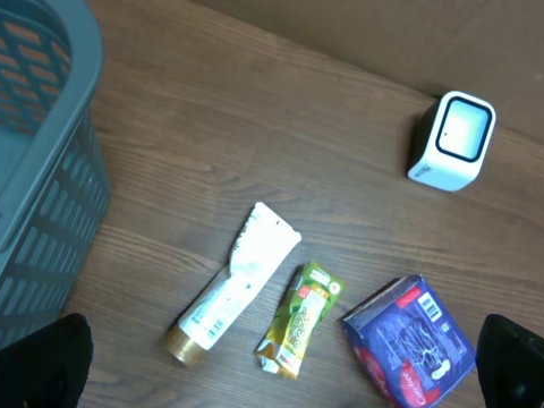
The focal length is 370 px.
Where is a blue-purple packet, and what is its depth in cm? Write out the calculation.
Pixel: (410, 346)
Edge pixels: (369, 373), (451, 317)
Apparent span = √((451 - 369)² + (373 - 317)²) = 99 px
True span ≈ 12.7 cm
Distance from the camera = focal length · true span / apparent span = 370 · 12.7 / 99 = 47.5 cm
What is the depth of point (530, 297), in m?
0.561
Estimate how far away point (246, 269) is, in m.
0.446
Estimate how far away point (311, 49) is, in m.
0.600
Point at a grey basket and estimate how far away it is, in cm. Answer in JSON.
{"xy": [13, 190], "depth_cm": 19.6}
